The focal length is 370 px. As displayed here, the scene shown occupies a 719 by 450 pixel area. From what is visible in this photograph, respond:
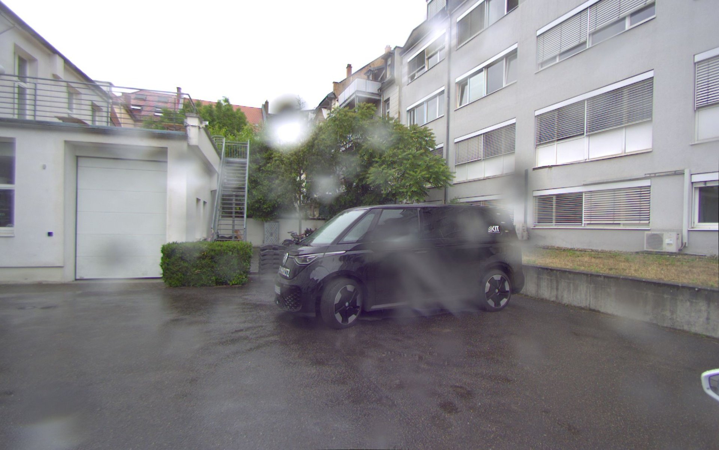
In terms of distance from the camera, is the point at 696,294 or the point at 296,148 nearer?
the point at 696,294

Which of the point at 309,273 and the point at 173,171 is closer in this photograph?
the point at 309,273

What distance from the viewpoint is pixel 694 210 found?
1096 cm

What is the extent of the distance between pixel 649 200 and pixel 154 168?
47.9ft

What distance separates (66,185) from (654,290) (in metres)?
13.5

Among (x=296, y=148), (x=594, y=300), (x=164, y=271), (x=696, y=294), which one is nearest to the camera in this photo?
(x=696, y=294)

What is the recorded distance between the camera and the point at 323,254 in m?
5.53

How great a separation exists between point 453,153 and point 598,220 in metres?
8.60

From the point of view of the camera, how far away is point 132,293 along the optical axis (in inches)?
423

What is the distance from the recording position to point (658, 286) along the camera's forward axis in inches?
227

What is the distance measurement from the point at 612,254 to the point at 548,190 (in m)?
4.65

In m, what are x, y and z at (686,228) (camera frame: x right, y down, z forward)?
(8.77, 0.02, 9.97)

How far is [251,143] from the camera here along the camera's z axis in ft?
69.8

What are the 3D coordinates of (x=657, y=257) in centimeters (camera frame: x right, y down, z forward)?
(722, 69, 903)

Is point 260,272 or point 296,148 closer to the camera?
point 260,272

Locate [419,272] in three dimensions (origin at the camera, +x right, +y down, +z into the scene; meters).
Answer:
(0.94, 0.70, 6.07)

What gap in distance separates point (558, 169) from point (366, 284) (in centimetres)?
1101

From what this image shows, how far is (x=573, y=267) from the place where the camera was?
705 cm

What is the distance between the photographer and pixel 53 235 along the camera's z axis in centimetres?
965

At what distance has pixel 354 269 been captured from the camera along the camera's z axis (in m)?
5.63

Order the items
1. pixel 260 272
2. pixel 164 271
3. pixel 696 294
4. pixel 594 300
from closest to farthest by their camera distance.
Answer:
1. pixel 696 294
2. pixel 594 300
3. pixel 164 271
4. pixel 260 272

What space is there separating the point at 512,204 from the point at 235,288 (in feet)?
38.5

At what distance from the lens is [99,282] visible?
33.7ft
